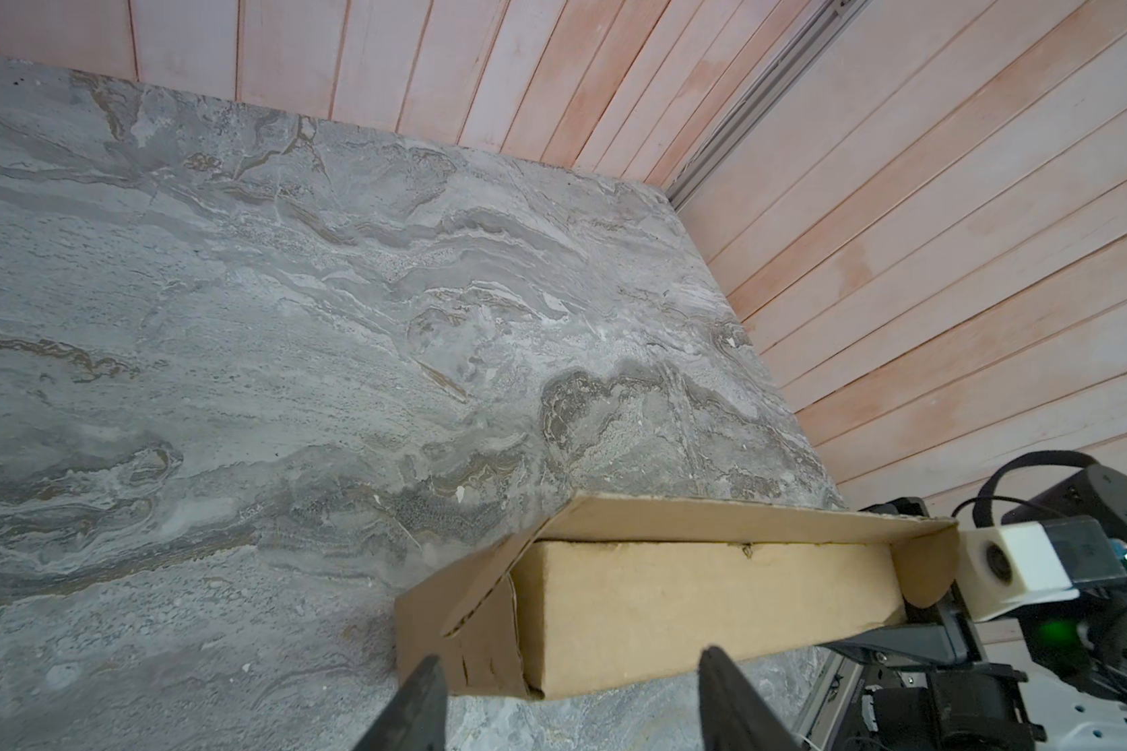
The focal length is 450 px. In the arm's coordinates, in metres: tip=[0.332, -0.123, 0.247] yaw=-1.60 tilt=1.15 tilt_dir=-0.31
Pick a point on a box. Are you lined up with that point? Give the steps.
Box: at (592, 604)
Spot straight below the gripper: (349, 726)
Error right in the image ≈ 0.042 m
Error up in the image ≈ 0.029 m
Image right, in the arm's axes = (cos(yaw), sin(yaw)) = (cos(-1.60), sin(-1.60)) = (-0.029, -1.000)
Image up, in the arm's axes = (-sin(yaw), cos(yaw)) = (1.000, -0.029)
Move = error right · image right + error up · image up = 0.042 · (-0.029, -1.000) + 0.029 · (1.000, -0.029) = (0.028, -0.043) m
Target = tip + move = (0.332, -0.123) + (0.028, -0.043) = (0.360, -0.166) m
Length of the move = √(0.028² + (-0.043)²) = 0.051 m
Lined up (within 0.02 m)? 0.051 ≥ 0.02, so no
